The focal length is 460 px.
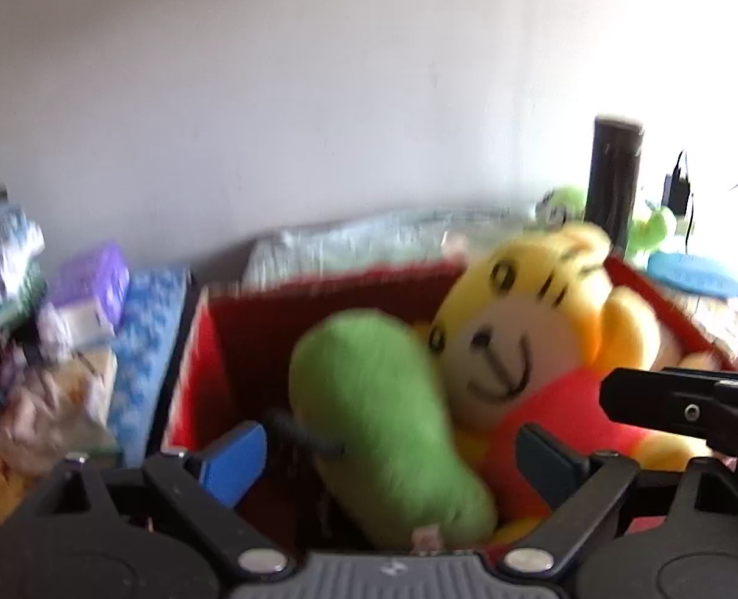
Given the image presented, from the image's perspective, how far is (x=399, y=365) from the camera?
20.0 cm

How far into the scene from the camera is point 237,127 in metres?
0.60

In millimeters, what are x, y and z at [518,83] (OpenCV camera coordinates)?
(220, -330, 606)

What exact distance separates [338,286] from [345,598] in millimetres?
229

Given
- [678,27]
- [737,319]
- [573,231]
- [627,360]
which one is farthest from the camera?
[678,27]

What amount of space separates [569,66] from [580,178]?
0.640 ft

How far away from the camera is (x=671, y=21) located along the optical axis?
54.4cm

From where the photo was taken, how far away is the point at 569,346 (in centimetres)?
19.4

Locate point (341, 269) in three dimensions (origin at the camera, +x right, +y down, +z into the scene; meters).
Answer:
(-0.034, -0.037, 0.553)

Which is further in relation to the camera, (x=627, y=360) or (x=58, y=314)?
(x=58, y=314)

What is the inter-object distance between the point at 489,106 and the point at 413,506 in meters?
0.61

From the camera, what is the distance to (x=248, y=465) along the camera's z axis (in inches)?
4.76

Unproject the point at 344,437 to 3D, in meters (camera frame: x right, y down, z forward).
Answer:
(-0.011, 0.057, 0.184)

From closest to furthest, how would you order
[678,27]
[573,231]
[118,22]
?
[573,231] < [118,22] < [678,27]

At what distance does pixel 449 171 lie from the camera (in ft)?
2.20

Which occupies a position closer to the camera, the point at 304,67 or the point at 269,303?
the point at 269,303

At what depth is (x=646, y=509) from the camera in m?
0.07

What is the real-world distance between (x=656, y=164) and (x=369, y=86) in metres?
0.54

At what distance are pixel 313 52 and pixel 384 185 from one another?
0.23 meters

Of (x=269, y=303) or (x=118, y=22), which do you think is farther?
(x=118, y=22)

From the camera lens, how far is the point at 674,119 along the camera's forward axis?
643mm

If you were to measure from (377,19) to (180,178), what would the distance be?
0.36 metres

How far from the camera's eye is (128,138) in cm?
58.0
